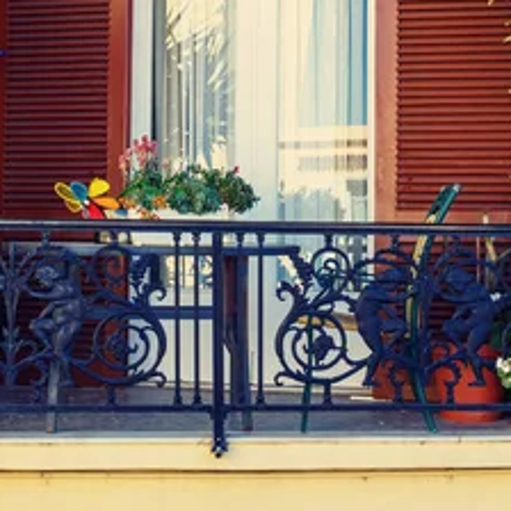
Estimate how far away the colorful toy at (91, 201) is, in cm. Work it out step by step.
Opposite edges: (54, 184), (121, 209)
Real size: about 31.8 cm
Size in pixels = sqrt((121 - 54)^2 + (209 - 184)^2) = 72 px
Focal length: about 1210 px
Depth = focal length * real size / size in pixels = 1210 * 31.8 / 72 = 534.4 cm
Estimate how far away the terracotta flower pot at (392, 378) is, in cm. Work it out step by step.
Opposite edges: (371, 389), (413, 389)
Real size: about 20.1 cm
Size in pixels = 413 - 371 = 42 px
Depth = focal length * real size / size in pixels = 1210 * 20.1 / 42 = 579.1 cm
